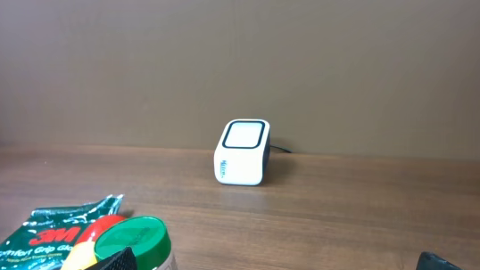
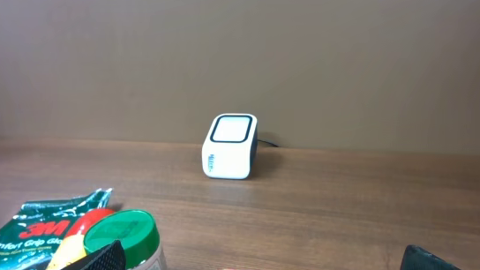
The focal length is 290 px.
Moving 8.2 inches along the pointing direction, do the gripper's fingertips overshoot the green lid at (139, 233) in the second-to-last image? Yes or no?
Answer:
Yes.
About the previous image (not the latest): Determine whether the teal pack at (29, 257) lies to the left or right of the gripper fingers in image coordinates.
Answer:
Left.
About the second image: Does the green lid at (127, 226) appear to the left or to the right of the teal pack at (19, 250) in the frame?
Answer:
Right.
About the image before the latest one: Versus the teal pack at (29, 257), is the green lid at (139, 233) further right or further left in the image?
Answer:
Right.
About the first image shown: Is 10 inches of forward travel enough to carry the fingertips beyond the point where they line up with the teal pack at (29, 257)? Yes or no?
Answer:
Yes.
